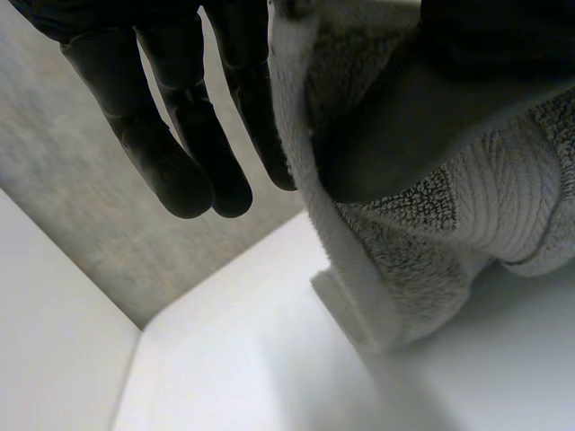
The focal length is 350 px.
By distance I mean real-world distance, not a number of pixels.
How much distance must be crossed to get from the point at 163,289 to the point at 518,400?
1.882ft

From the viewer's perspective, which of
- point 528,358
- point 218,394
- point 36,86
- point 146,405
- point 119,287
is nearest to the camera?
point 528,358

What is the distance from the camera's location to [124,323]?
606 mm

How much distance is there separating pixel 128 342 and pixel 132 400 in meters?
0.154

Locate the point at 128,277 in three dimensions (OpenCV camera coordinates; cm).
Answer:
(-28.3, 10.4, 62.3)

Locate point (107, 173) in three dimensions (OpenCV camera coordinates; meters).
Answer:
(-0.294, -0.073, 0.570)

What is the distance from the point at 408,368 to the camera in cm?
24.6

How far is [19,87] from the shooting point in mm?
506

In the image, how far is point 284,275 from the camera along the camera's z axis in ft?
1.557

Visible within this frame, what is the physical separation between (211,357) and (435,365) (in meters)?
0.264

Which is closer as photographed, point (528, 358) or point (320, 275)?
point (528, 358)

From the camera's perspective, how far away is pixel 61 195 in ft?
1.851

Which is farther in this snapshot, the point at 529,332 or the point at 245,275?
the point at 245,275

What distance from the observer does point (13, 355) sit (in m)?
0.378

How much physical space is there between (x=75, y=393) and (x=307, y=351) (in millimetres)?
299

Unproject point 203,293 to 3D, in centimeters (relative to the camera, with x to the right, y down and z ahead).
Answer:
(-14.3, 12.6, 59.3)

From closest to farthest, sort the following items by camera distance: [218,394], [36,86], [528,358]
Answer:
[528,358], [218,394], [36,86]

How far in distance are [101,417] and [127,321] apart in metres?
0.213

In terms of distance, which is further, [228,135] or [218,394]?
[228,135]

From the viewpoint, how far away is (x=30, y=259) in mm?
498

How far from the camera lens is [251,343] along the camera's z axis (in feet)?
1.259

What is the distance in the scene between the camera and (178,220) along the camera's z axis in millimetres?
615

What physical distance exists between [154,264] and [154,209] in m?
0.101
